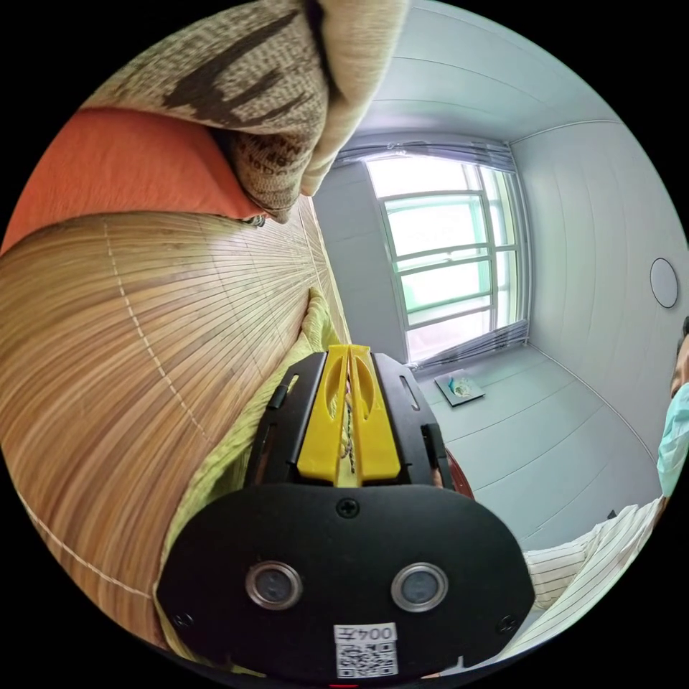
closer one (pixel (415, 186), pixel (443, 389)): Pixel (415, 186)
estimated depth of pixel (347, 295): 7.7 feet
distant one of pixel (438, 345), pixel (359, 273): Pixel (438, 345)
